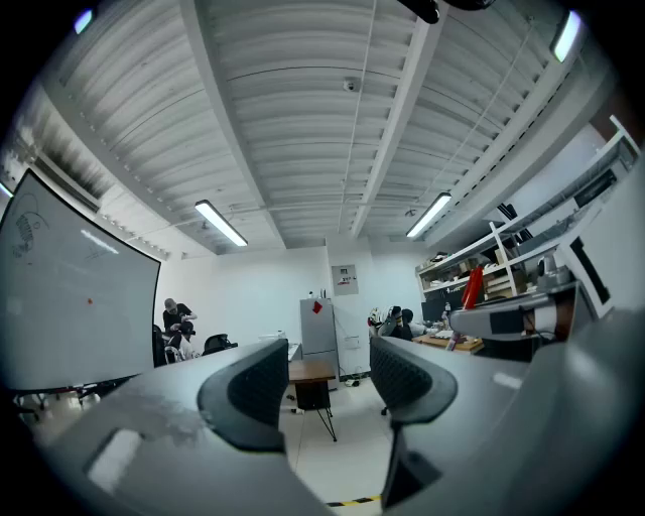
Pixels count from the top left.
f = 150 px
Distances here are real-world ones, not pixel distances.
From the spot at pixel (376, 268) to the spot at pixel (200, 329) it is 3.9 metres.
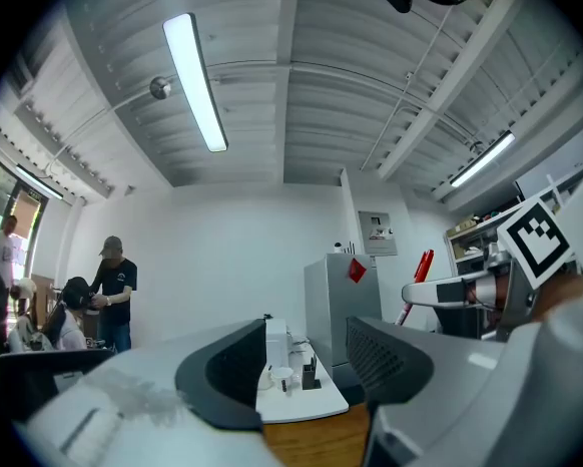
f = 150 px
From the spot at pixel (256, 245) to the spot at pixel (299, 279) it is 0.6 metres.
